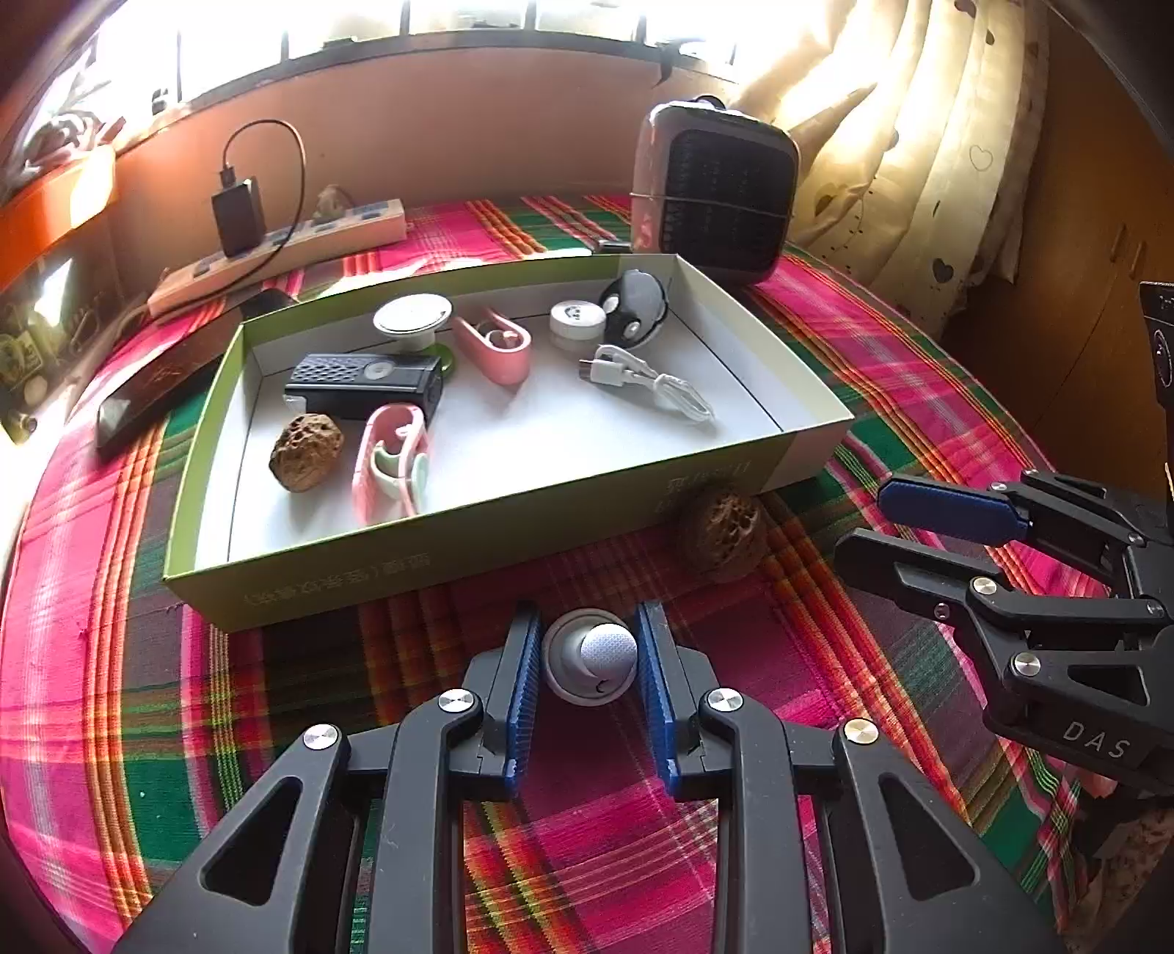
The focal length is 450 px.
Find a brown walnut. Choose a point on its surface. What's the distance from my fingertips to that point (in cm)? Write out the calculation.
Where the fingertips would meet: at (586, 617), depth ≈ 13.1 cm
Brown walnut: at (721, 526), depth ≈ 12.6 cm
Ahead = object depth − fingertip depth = 12.6 − 13.1 = -0.5 cm
Right of the fingertips ≈ 3.9 cm
Down from the fingertips ≈ -2.7 cm
Total distance = √(ahead² + right² + down²) = √((-0.5)² + 3.9² + (-2.7)²) = 4.8 cm
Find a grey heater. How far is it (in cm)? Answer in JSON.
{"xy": [714, 195], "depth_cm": 24.0}
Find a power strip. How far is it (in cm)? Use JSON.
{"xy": [293, 242], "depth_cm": 27.1}
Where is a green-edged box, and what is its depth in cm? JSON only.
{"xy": [441, 566], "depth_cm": 12.2}
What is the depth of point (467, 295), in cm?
20.4
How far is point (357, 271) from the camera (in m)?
0.28
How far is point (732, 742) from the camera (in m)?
0.07
